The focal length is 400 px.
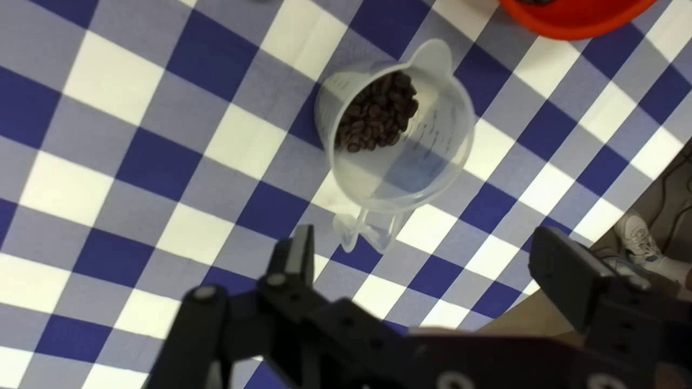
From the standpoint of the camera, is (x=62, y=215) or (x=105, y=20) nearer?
(x=105, y=20)

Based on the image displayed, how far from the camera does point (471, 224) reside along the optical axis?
367 millimetres

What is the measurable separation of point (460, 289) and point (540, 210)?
0.358 ft

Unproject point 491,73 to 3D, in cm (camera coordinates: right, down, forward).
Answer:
(11.3, -9.5, 31.0)

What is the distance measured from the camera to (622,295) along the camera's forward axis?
10.8cm

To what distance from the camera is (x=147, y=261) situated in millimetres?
304

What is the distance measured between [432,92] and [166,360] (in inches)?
10.53

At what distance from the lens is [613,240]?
5.451ft

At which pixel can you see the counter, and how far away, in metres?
[113, 81], 0.248 metres

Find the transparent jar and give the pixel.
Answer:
(403,167)

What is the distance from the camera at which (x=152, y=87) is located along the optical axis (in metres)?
0.255

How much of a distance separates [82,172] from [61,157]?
1.5 centimetres

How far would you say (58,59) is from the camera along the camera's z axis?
0.237m

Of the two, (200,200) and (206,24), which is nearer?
(206,24)

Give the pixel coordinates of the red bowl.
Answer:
[572,29]

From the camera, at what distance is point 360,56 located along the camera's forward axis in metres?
0.279

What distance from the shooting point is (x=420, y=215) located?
0.348 metres

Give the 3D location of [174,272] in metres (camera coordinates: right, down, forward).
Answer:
(-0.135, 0.062, 0.313)

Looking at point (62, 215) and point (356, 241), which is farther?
point (356, 241)

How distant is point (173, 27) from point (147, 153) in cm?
8.4
